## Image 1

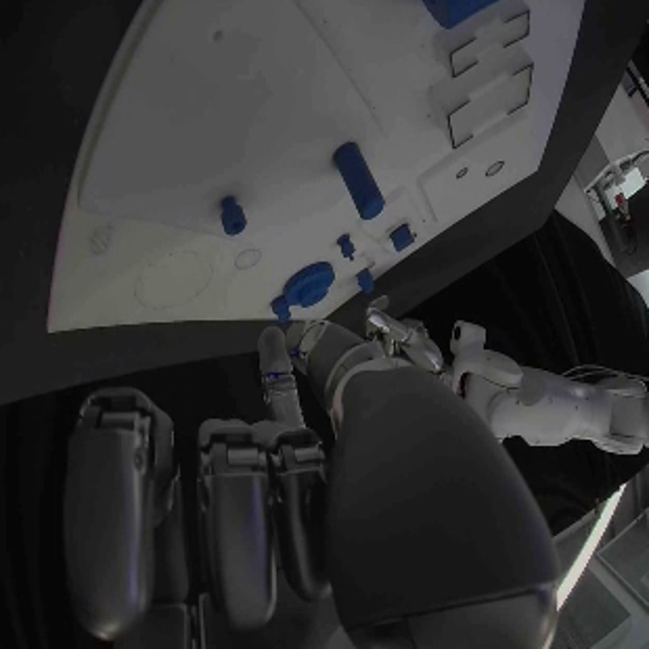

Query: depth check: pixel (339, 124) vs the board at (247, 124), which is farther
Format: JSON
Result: {"result": "pixel (339, 124)"}
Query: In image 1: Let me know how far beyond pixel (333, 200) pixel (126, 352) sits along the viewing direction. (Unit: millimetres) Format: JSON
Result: {"result_mm": 33}
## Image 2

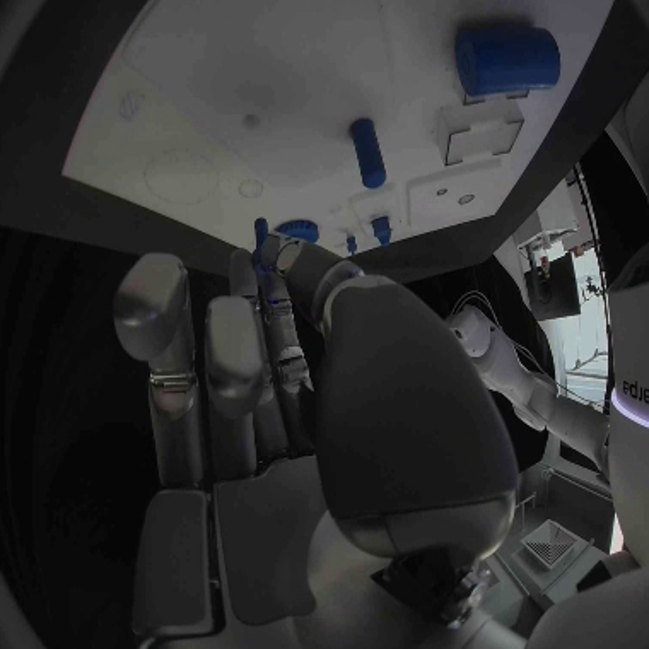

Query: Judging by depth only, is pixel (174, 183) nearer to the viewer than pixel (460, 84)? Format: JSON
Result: {"result": false}
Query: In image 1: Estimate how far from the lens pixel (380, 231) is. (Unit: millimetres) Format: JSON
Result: {"result_mm": 299}
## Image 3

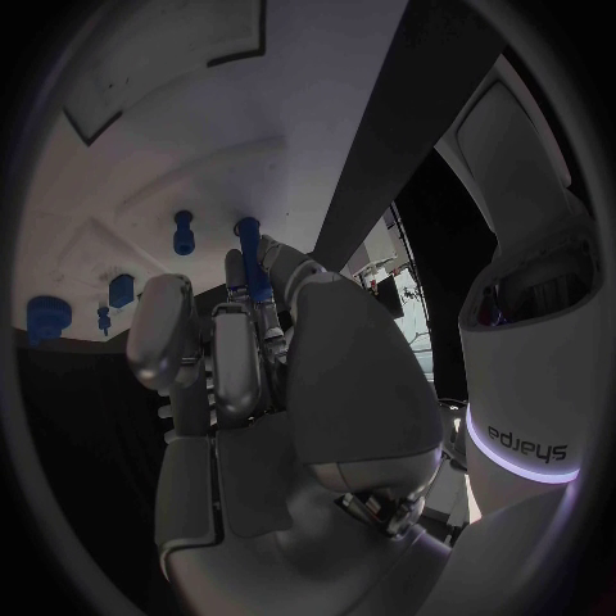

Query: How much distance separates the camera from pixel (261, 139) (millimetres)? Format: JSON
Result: {"result_mm": 76}
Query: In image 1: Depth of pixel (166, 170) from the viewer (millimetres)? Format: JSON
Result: {"result_mm": 118}
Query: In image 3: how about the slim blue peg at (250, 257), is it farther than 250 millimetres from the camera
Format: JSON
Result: {"result": false}
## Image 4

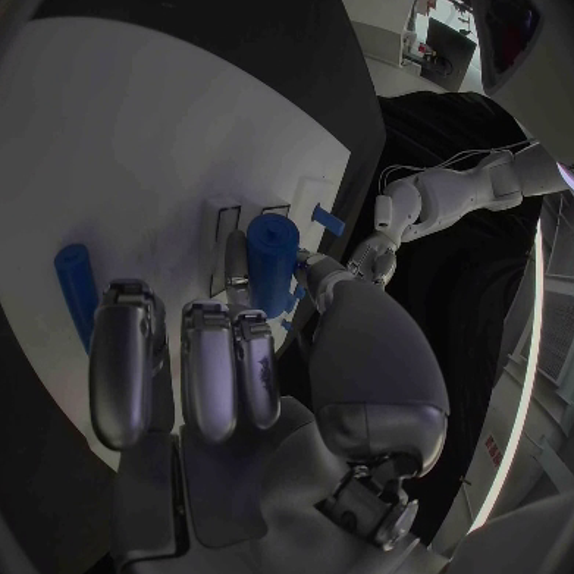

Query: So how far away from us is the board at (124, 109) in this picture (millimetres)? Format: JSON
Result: {"result_mm": 48}
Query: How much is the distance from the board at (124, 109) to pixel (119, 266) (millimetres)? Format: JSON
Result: {"result_mm": 58}
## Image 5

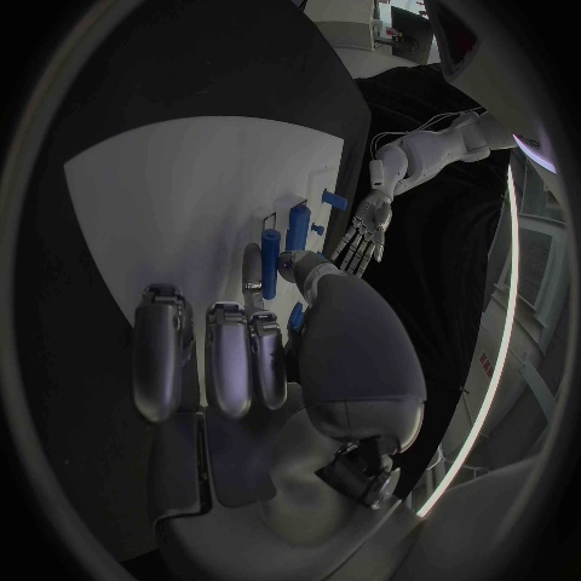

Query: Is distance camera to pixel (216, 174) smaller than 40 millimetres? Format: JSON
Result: {"result": false}
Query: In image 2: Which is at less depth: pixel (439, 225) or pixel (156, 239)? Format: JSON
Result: {"result": "pixel (156, 239)"}
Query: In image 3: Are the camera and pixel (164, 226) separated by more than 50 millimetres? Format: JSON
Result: {"result": true}
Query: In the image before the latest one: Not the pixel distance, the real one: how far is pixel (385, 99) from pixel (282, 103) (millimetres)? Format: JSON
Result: {"result_mm": 1449}
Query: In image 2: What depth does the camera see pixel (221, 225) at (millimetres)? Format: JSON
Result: {"result_mm": 229}
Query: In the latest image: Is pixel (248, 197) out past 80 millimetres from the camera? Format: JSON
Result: {"result": true}
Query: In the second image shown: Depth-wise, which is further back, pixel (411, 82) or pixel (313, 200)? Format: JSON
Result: {"result": "pixel (313, 200)"}
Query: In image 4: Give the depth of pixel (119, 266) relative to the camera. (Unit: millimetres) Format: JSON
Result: {"result_mm": 75}
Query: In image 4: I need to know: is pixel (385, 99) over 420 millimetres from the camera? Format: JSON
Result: {"result": true}
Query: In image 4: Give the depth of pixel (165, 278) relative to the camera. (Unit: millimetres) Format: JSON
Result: {"result_mm": 105}
